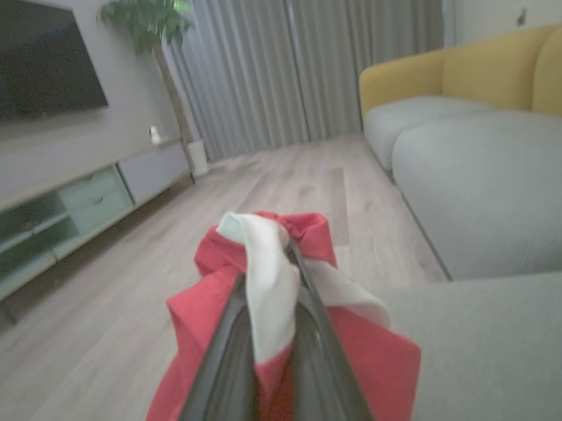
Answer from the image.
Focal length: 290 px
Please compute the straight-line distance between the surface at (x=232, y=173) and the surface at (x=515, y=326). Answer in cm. approximately 277 centimetres
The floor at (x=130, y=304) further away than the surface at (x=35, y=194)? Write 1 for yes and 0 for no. 0
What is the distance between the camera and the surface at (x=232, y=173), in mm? approximately 2925 millimetres
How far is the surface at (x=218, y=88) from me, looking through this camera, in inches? approximately 141 inches
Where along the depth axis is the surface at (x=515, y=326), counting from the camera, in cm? approximately 30 centimetres
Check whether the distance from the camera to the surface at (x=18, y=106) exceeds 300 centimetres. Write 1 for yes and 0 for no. 0
